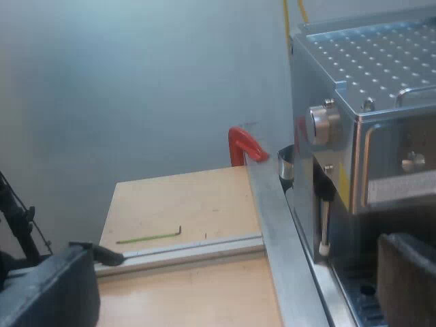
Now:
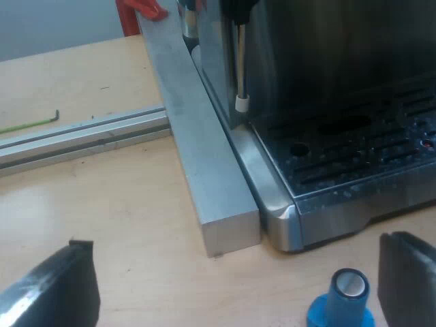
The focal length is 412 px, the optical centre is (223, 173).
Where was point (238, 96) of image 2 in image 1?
[321, 243]
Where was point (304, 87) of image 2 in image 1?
[374, 239]
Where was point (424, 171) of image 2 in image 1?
out of view
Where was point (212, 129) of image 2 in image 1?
[299, 261]
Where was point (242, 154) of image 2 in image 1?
[322, 286]
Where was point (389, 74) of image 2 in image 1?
out of view
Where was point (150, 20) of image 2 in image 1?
[254, 161]
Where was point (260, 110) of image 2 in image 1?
[338, 253]
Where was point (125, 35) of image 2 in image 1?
[232, 164]
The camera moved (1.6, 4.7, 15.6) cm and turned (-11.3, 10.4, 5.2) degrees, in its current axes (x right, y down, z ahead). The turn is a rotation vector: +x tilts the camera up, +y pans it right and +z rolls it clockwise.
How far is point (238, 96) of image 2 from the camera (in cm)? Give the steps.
Match in image 1: (321, 243)
Lens distortion: small
With the camera's turn undone = (321, 243) rotated by (11.3, -10.4, -5.2) degrees = (246, 155)
Parallax in y = 155 - 96 = 59 px
Pixels from centre = 155 - 173 = -18 px
Depth = (focal length * move down - pixels from centre * move ahead) / parallax = (412 * 4.7 - (-18) * 15.6) / 59 = (1936.4 - (-280.8)) / 59 = 2217.2 / 59 = 37.6 cm
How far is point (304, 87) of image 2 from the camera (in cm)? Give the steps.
Match in image 1: (374, 239)
Lens distortion: small
With the camera's turn undone = (374, 239) rotated by (11.3, -10.4, -5.2) degrees = (294, 146)
Parallax in y = 146 - 87 = 59 px
Pixels from centre = 146 - 173 = -27 px
Depth = (focal length * move down - pixels from centre * move ahead) / parallax = (412 * 4.7 - (-27) * 15.6) / 59 = (1936.4 - (-421.2)) / 59 = 2357.6 / 59 = 40.0 cm
